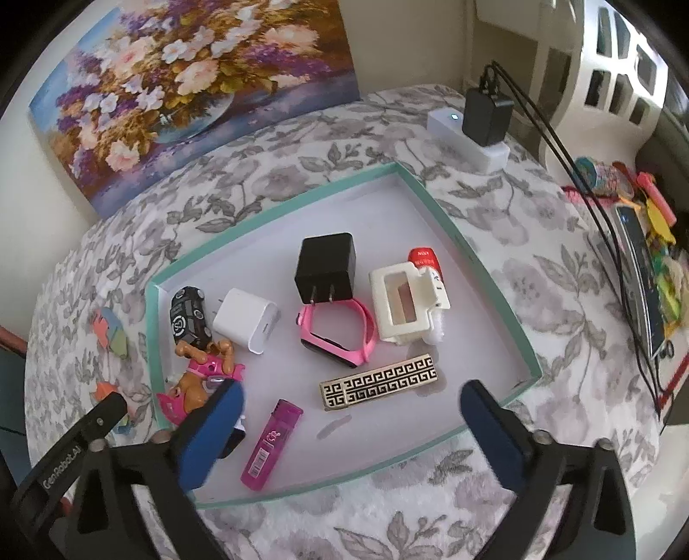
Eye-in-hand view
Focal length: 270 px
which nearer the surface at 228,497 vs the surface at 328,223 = The surface at 228,497.
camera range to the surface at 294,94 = 32.6 centimetres.
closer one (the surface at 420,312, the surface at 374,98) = The surface at 420,312.
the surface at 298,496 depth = 16.2 centimetres.
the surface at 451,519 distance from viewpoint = 13.8 centimetres.
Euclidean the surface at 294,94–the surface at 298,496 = 51.7 centimetres.
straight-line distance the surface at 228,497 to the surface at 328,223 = 27.0 centimetres.
